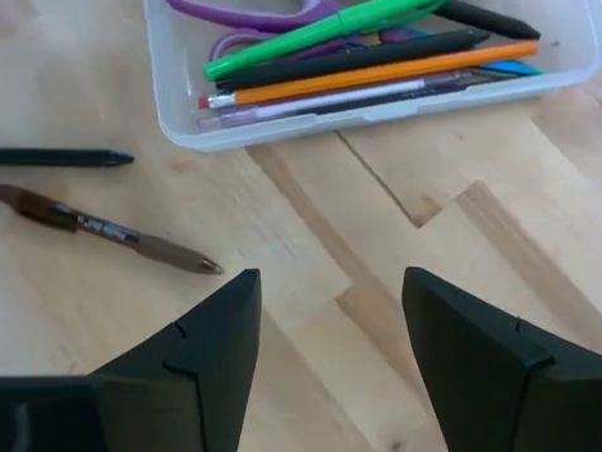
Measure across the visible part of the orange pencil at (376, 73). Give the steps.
Real size ≈ 18.2 cm
Edges: (199, 104), (537, 47)
Size in the image = √((537 − 199)² + (104 − 47)²) = 343 px
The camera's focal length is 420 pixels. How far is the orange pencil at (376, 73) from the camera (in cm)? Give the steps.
Depth = focal length × real size ÷ size in the image = 420 × 18.2 ÷ 343 = 22.3 cm
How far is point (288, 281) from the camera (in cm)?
21.8
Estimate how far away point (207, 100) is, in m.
0.22
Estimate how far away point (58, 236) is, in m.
0.23
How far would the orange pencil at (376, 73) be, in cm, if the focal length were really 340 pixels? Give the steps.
Depth = focal length × real size ÷ size in the image = 340 × 18.2 ÷ 343 = 18.0 cm
